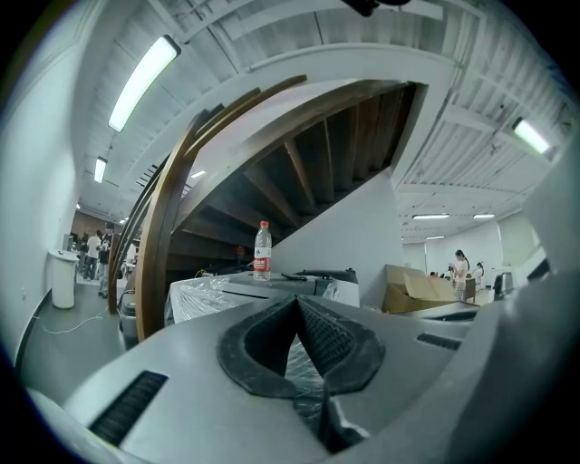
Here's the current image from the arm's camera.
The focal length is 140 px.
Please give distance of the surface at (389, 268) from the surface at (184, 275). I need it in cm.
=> Estimated: 213 cm.
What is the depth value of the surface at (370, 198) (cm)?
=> It's roughly 156 cm from the lens.
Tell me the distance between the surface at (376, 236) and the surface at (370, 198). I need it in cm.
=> About 50 cm.
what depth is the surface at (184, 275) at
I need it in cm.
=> Maybe 108 cm.
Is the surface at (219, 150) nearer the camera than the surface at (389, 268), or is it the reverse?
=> I'd say the surface at (219, 150).
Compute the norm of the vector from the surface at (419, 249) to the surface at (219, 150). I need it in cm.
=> roughly 703 cm
